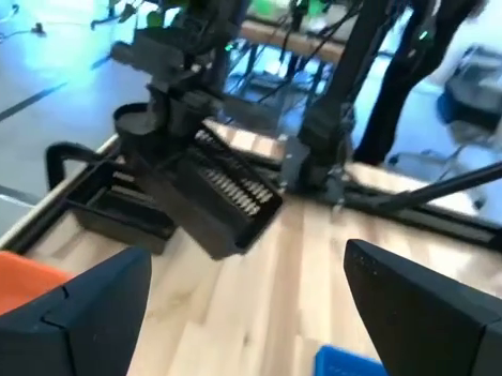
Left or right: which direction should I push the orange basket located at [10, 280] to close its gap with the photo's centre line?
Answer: Right.
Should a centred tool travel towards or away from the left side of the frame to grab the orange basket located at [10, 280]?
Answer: Towards.
